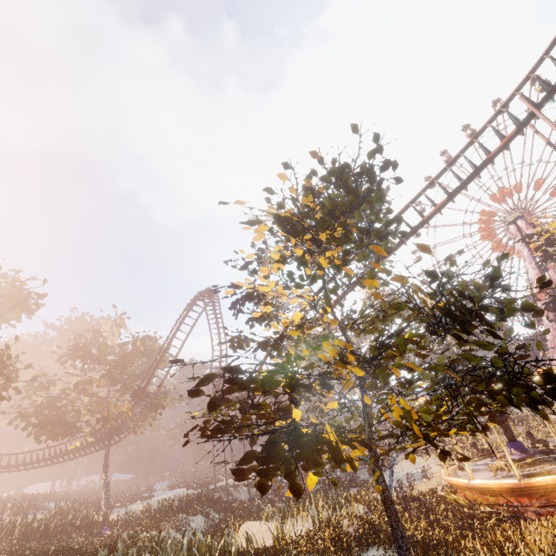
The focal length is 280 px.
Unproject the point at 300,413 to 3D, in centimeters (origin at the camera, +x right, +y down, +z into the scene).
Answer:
(35, 212, 434)

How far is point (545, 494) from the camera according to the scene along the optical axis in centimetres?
1105

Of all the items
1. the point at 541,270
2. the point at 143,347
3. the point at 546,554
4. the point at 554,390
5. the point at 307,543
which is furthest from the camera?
the point at 541,270

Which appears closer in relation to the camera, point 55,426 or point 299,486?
point 299,486

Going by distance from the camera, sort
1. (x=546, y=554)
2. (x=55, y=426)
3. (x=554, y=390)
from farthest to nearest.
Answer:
(x=55, y=426)
(x=546, y=554)
(x=554, y=390)

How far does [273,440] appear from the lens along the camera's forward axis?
264 centimetres

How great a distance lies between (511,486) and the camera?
37.3 feet

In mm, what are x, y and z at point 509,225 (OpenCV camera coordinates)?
(37060, -8413, 44500)

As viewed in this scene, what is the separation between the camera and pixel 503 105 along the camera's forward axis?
14.5 m

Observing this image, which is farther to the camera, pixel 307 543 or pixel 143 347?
pixel 143 347

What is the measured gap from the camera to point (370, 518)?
46.2 feet

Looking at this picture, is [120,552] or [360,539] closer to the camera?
[120,552]

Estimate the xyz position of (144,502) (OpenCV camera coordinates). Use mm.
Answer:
(-17449, 29384, 36375)

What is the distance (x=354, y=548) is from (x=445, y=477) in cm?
698

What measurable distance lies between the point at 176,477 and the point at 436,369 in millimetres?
86363

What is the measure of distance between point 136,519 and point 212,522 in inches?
269

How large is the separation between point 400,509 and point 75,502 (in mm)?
38791

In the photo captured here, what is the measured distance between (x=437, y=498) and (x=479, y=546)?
39.1 feet

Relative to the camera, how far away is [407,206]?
1695 centimetres

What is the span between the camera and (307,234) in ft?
15.3

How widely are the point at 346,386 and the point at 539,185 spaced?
191ft

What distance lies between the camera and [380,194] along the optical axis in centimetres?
463

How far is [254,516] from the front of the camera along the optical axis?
69.3 feet
